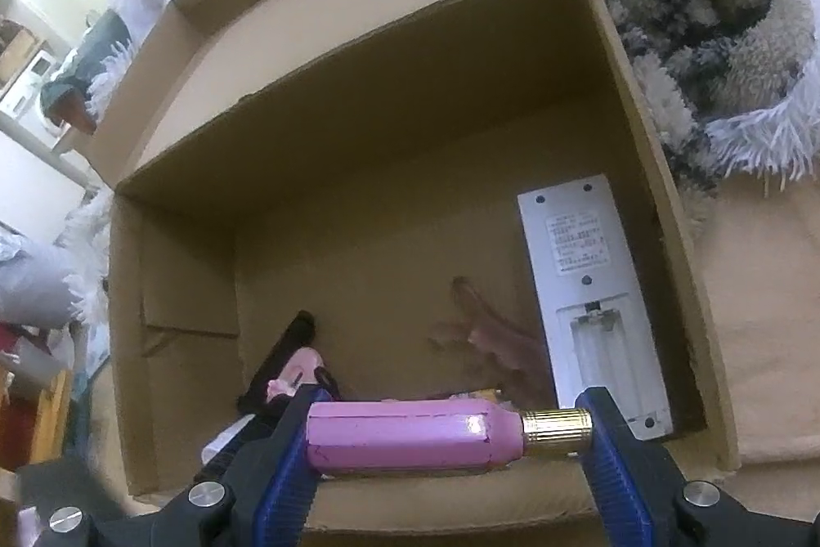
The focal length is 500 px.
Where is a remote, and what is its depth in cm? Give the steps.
Position in the image: (585, 307)
Edges: (542, 326), (645, 301)
Size in the image = sqrt((645 - 542)^2 + (326 - 301)^2) = 106 px
True size ≈ 4.5 cm
Depth = focal length * true size / size in the image = 500 * 4.5 / 106 = 21.2 cm
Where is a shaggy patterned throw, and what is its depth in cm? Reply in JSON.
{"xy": [696, 13], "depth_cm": 24.8}
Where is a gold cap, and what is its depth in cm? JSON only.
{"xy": [557, 433], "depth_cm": 10.1}
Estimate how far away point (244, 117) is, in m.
0.218
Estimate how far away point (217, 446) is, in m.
0.258
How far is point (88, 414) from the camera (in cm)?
126.8
